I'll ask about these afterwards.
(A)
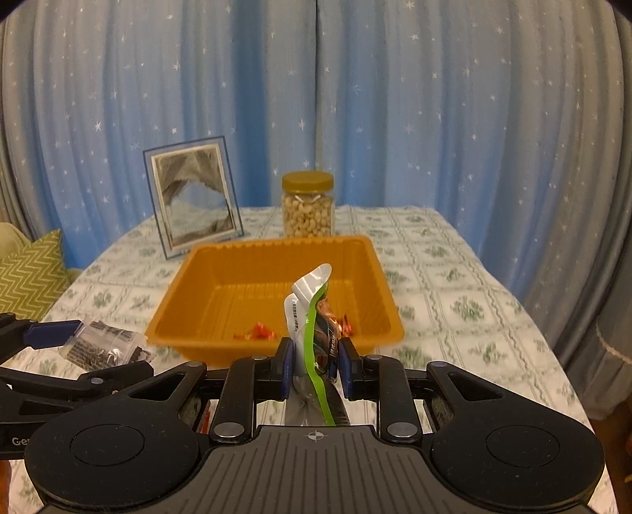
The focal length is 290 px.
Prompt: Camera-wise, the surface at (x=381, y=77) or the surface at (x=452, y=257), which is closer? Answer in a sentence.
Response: That would be the surface at (x=452, y=257).

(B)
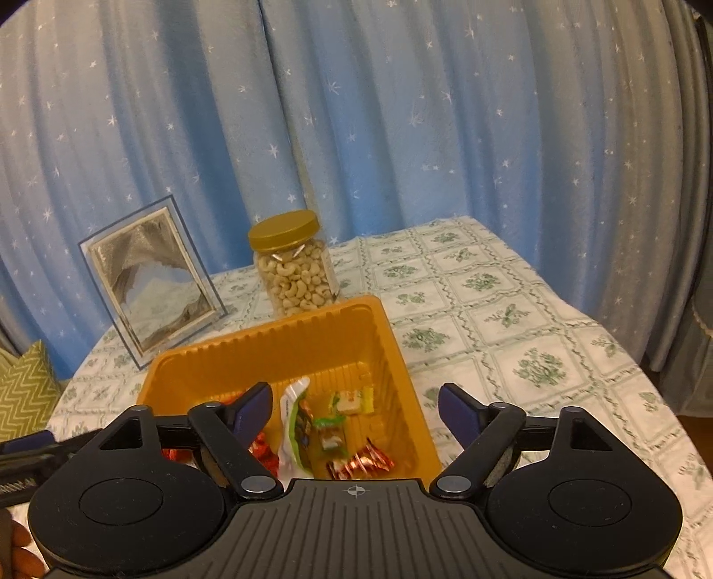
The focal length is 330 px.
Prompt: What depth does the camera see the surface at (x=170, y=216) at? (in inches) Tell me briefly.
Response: 17.7 inches.

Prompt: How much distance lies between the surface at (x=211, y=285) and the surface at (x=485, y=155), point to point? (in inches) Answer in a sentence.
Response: It comes to 25.2 inches.

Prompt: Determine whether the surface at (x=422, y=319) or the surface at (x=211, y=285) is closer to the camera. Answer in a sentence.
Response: It looks like the surface at (x=422, y=319) is nearer.

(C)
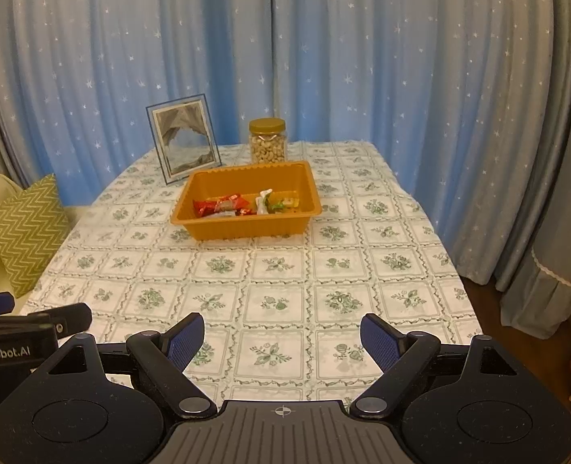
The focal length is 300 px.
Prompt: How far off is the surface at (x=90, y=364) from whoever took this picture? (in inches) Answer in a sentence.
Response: It's roughly 2.4 inches from the lens.

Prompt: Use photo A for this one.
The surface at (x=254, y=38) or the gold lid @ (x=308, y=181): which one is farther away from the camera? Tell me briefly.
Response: The surface at (x=254, y=38), I'd say.

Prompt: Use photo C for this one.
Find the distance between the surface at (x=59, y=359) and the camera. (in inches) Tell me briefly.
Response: Estimated at 2.5 inches.

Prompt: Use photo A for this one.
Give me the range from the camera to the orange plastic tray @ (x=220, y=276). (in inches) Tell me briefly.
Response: Somewhere near 17.7 inches.

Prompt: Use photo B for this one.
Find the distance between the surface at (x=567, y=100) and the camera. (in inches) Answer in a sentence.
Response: It's 20.1 inches away.

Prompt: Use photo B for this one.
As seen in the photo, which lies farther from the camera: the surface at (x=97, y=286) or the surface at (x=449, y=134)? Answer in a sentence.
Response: The surface at (x=449, y=134) is the farther one.

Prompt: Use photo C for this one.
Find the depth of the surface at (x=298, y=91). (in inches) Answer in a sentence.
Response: It's about 38.1 inches away.

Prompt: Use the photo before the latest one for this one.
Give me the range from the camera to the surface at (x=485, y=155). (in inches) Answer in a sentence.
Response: The depth is 26.5 inches.

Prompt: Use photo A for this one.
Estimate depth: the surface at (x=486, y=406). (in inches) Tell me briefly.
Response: Looks like 2.3 inches.

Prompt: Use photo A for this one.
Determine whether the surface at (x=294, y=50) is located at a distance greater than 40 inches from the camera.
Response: Nope

